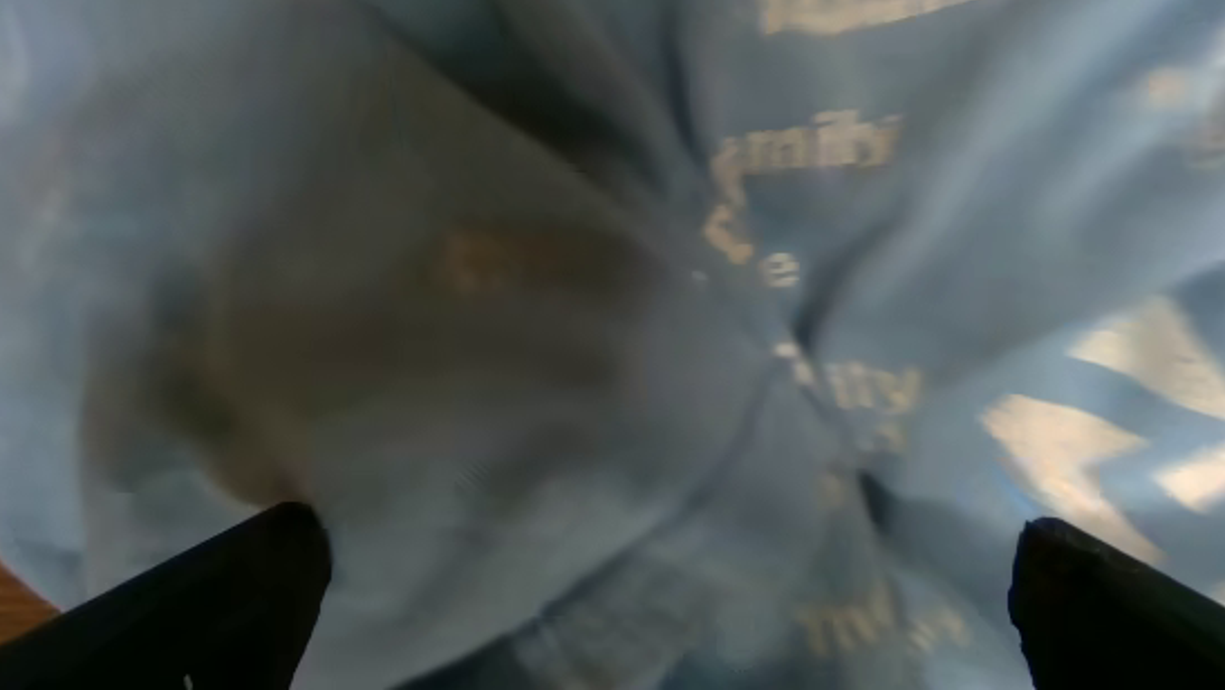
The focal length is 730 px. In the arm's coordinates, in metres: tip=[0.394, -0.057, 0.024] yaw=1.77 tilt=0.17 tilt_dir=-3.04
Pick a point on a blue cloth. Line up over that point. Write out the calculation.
Blue cloth: at (628, 265)
Going straight down, the gripper lands at: (664, 449)
Offset right in the picture ≈ -0.005 m
Offset up in the picture ≈ 0.030 m
Picture right, in the arm's axes = (cos(yaw), sin(yaw)) = (cos(1.77), sin(1.77)) = (-0.198, 0.980)
Picture up, in the arm's axes = (-sin(yaw), cos(yaw)) = (-0.980, -0.198)
Move = offset right × picture right + offset up × picture up = -0.005 × (-0.198, 0.980) + 0.030 × (-0.980, -0.198) = (-0.028, -0.011) m
New position = tip + move = (0.394, -0.057) + (-0.028, -0.011) = (0.366, -0.068) m
Length of the move = √((-0.028)² + (-0.011)²) = 0.030 m
Already lined up (within 0.02 m)? 0.030 ≥ 0.02, so no
